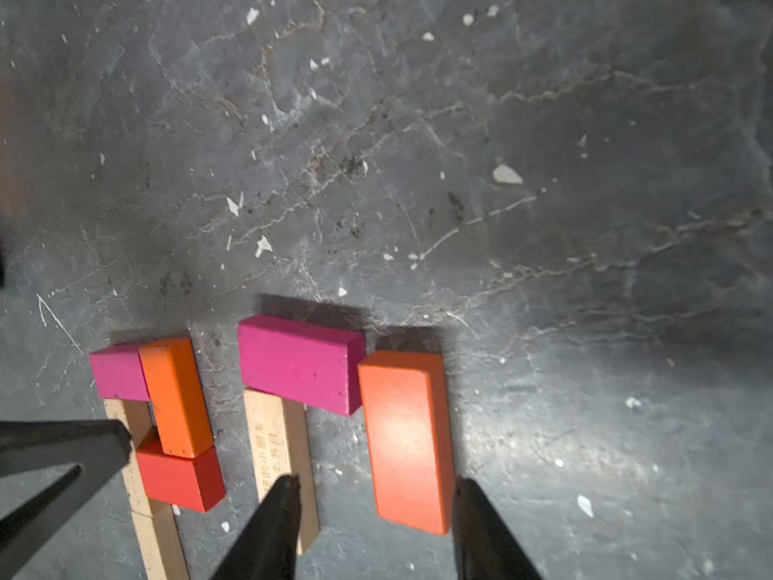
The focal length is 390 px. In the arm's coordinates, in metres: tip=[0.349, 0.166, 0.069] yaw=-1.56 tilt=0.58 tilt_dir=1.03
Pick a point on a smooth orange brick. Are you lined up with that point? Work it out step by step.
Smooth orange brick: at (407, 442)
Where the gripper would land: (465, 388)
Error right in the image ≈ -0.016 m
Error up in the image ≈ -0.018 m
Image right, in the arm's axes = (cos(yaw), sin(yaw)) = (cos(-1.56), sin(-1.56)) = (0.011, -1.000)
Image up, in the arm's axes = (-sin(yaw), cos(yaw)) = (1.000, 0.011)
Move = error right · image right + error up · image up = -0.016 · (0.011, -1.000) + (-0.018) · (1.000, 0.011) = (-0.018, 0.016) m
Target = tip + move = (0.349, 0.166) + (-0.018, 0.016) = (0.331, 0.182) m
Length of the move = √((-0.018)² + 0.016²) = 0.024 m
Lined up (within 0.02 m)? 0.024 ≥ 0.02, so no
